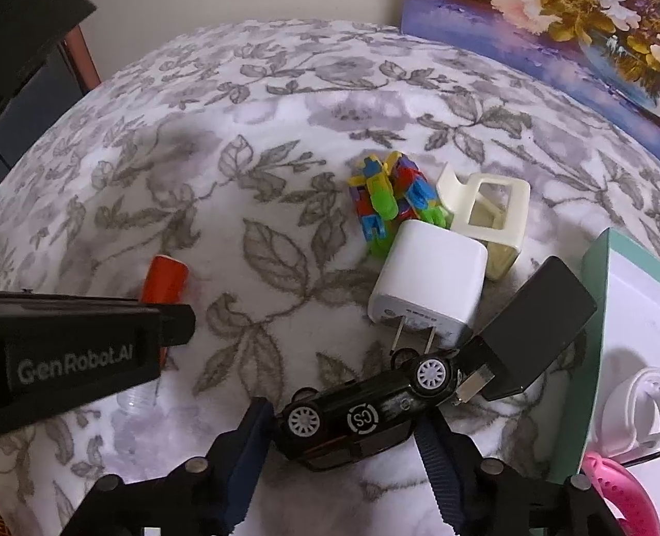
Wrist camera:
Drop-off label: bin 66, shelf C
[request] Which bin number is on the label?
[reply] Bin 66
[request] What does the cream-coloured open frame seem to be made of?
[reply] It seems to be made of hard plastic.
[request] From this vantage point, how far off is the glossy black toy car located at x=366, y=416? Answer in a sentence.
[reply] The camera is 9.1 cm from the glossy black toy car located at x=366, y=416.
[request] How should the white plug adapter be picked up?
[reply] Grip it by its white body so the metal prongs don't get bent.
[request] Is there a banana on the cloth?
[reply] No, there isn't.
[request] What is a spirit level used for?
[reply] It is used to check whether a surface is level or upright.
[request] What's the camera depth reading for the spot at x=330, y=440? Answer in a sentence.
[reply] It's about 8.9 cm away.
